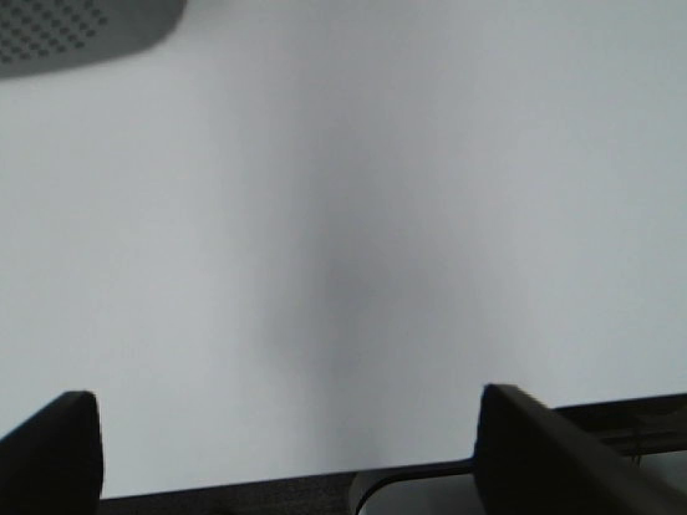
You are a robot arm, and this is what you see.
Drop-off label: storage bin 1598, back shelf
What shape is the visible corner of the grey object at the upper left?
Rounded

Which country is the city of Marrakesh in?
Marrakesh is in Morocco.

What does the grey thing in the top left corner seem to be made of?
It looks like it is made of plastic.

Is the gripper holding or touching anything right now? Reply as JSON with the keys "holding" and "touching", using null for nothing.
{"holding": null, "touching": null}

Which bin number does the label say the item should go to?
Bin 1598

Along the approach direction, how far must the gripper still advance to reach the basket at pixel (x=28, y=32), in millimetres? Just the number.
233

